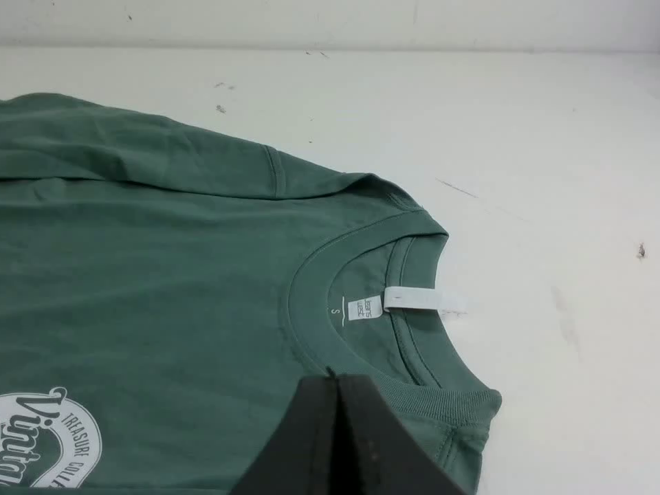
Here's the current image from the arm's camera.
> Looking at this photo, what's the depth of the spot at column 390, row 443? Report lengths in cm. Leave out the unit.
8.8
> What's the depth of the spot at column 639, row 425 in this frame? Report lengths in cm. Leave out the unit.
29.9
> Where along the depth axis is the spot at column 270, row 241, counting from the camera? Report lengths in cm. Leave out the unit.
40.9
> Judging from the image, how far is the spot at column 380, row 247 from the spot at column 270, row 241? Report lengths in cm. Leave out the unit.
7.2
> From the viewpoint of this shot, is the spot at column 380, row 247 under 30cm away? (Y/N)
N.
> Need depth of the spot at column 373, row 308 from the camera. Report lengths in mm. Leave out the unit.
359
